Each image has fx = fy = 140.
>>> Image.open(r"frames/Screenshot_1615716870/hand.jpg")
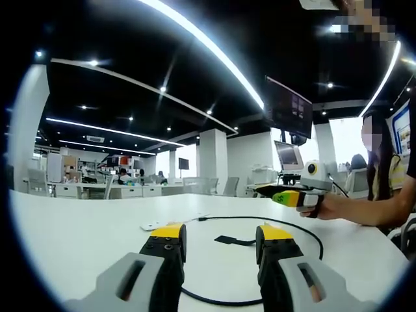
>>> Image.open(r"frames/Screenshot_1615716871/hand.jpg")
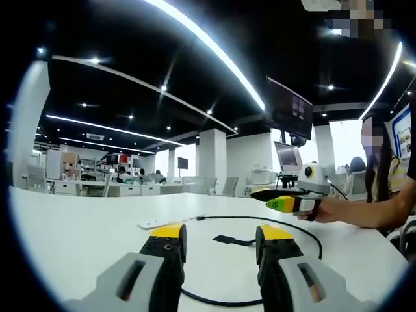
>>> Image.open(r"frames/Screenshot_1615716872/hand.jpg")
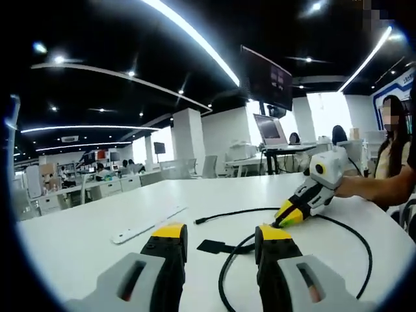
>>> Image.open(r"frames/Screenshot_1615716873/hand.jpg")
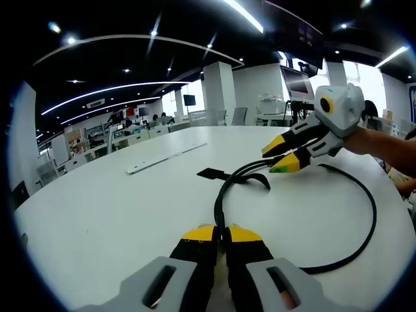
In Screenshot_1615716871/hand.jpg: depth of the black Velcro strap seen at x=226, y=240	28 centimetres.
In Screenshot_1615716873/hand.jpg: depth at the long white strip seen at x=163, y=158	39 centimetres.
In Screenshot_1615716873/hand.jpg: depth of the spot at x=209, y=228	10 centimetres.
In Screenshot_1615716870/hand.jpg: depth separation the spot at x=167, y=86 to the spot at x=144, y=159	348 centimetres.
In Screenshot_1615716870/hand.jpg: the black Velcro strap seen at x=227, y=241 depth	28 centimetres.
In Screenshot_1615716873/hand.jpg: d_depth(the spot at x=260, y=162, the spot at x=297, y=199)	11 centimetres.
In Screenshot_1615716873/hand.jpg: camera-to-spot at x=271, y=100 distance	194 centimetres.
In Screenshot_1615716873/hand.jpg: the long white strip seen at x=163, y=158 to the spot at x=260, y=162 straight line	28 centimetres.
